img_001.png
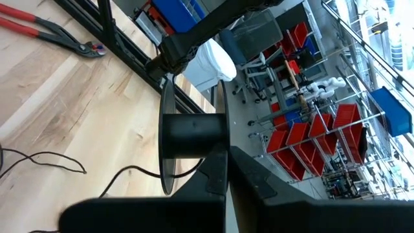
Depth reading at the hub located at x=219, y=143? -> The camera sees the hub located at x=219, y=143 at a depth of 0.11 m.
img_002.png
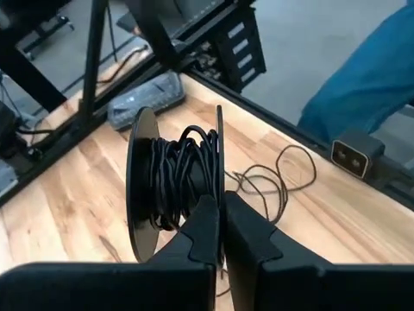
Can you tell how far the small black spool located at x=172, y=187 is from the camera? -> Along the camera's viewing axis, the small black spool located at x=172, y=187 is 0.13 m out.
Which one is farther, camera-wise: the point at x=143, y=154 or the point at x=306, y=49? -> Between the point at x=143, y=154 and the point at x=306, y=49, the one lying at greater depth is the point at x=306, y=49.
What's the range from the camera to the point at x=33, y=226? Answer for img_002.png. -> The range from the camera to the point at x=33, y=226 is 0.48 m.
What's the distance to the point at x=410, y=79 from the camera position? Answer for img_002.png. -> From where the picture was taken, the point at x=410, y=79 is about 0.58 m away.
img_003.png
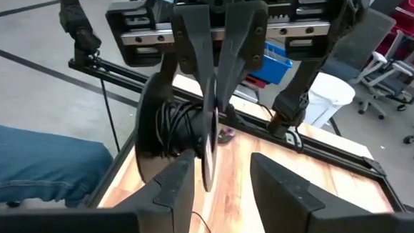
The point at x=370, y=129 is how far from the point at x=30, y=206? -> The segment joining the point at x=30, y=206 and the point at x=370, y=129 has a length of 3.39 m.
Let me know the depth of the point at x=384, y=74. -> The picture puts the point at x=384, y=74 at a depth of 3.03 m.
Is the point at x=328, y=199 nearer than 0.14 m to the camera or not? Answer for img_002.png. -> No
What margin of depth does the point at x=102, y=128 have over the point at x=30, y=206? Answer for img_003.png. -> Measured from the camera, the point at x=102, y=128 sits behind the point at x=30, y=206 by 0.49 m.
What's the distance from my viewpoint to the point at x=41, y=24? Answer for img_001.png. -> The picture puts the point at x=41, y=24 at a depth of 0.40 m.
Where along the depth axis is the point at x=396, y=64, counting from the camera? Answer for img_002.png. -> In camera coordinates, the point at x=396, y=64 has a depth of 0.58 m.
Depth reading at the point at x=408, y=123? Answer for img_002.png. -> The camera depth at the point at x=408, y=123 is 1.17 m.
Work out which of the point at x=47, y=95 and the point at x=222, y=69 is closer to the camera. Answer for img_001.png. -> From the camera's viewpoint, the closer of the point at x=47, y=95 and the point at x=222, y=69 is the point at x=47, y=95.
